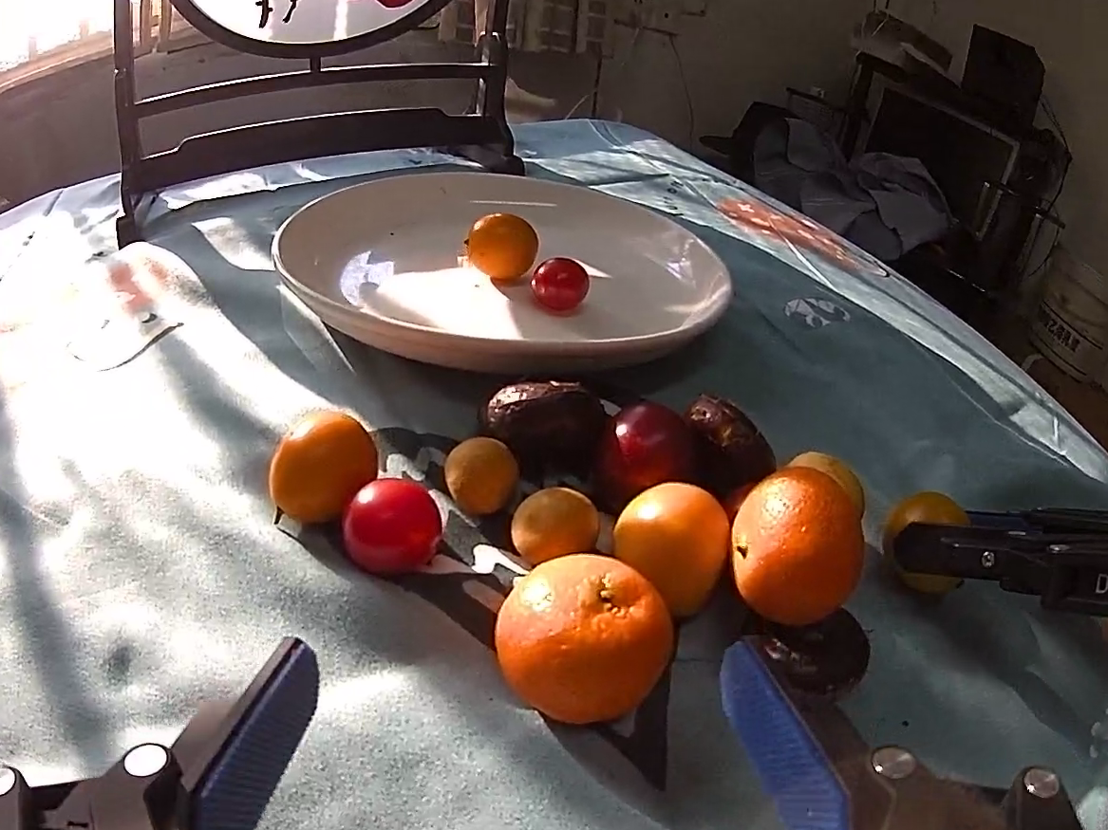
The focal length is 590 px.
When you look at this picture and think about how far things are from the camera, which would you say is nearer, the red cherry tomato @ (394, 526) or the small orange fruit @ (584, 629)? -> The small orange fruit.
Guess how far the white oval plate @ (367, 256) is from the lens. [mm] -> ~328 mm.
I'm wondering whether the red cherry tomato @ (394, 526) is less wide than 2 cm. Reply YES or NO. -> NO.
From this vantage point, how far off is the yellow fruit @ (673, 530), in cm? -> ~16.6 cm.
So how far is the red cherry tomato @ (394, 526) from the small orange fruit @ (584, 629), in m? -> ~0.067 m.
